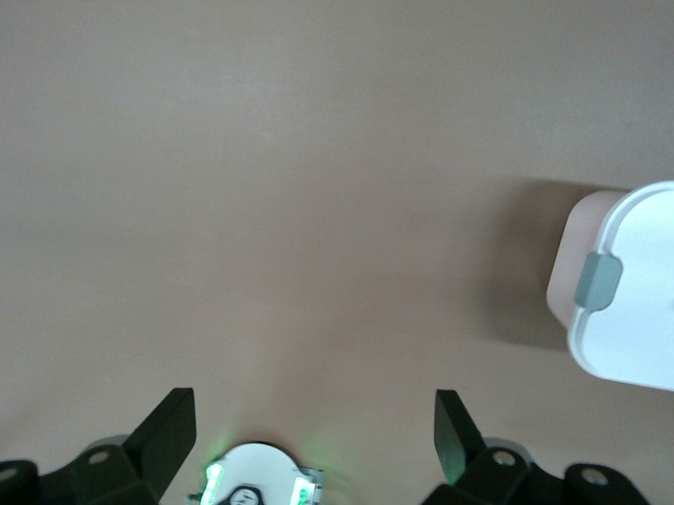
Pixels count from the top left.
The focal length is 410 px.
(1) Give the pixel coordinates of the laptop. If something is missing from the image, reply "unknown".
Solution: unknown
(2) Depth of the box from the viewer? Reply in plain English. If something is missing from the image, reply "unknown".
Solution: The camera is 45.3 centimetres from the box.
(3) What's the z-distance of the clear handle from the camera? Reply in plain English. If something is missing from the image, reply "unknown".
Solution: unknown
